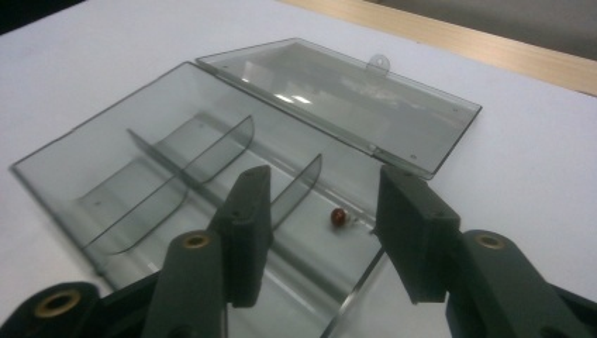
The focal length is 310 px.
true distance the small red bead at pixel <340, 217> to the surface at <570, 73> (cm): 31
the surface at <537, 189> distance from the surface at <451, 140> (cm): 6
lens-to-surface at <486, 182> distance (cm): 20
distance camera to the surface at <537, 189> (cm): 19
